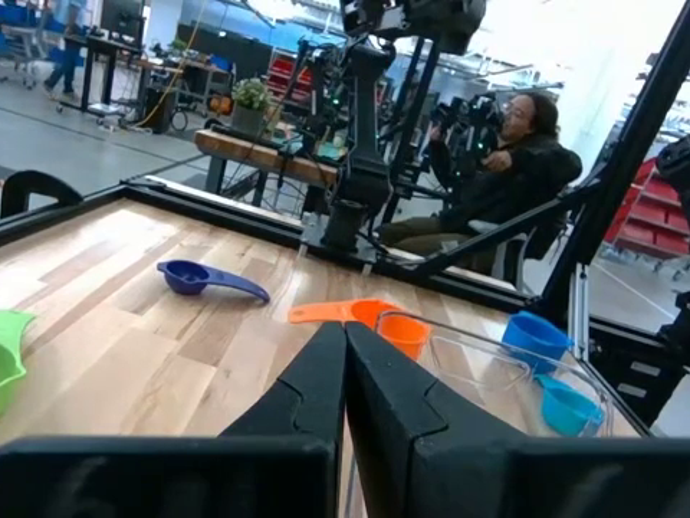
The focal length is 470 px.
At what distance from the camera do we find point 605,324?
81.0 cm

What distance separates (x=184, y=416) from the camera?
33.6 cm

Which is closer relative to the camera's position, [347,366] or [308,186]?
[347,366]

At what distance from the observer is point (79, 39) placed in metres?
4.63

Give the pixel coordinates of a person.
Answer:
[518, 144]

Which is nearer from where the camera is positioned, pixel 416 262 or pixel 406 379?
pixel 406 379

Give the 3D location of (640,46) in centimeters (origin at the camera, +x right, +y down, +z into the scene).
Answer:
(270.7, -195.2, 451.2)

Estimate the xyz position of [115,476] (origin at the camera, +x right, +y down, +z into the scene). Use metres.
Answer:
(-0.018, 0.017, 0.034)

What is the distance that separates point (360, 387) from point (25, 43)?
6.09m

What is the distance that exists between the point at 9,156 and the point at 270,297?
3.77 metres

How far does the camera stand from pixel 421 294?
2.481ft

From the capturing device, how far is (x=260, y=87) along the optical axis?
1.95 meters

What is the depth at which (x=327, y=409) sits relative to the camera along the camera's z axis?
64 millimetres

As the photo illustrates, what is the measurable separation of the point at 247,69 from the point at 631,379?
4.67 m

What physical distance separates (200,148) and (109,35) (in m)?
3.93

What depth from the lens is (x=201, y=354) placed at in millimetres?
417

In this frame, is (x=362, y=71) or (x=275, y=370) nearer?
(x=275, y=370)

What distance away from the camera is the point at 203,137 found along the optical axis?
175.1cm
